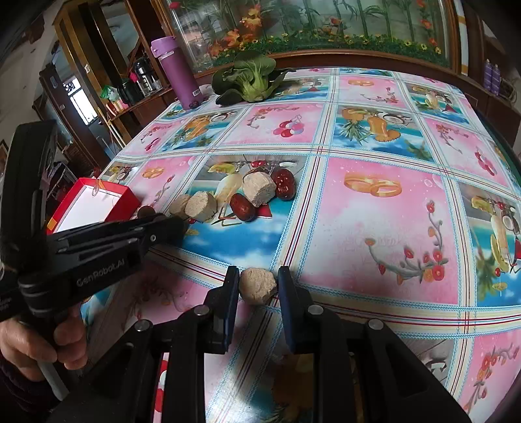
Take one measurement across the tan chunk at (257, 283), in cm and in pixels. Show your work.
Physical size ~ 2.3 cm
Edge pixels: (257, 267), (257, 305)
Size in the image = 305 - 267 = 38 px
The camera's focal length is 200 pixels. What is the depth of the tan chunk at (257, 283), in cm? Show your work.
Depth = focal length * physical size / size in the image = 200 * 2.3 / 38 = 12.1 cm
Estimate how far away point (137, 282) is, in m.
0.15
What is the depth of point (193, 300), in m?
0.13
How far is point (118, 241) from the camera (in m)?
0.11
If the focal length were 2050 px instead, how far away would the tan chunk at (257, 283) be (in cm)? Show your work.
Depth = focal length * physical size / size in the image = 2050 * 2.3 / 38 = 124.1 cm
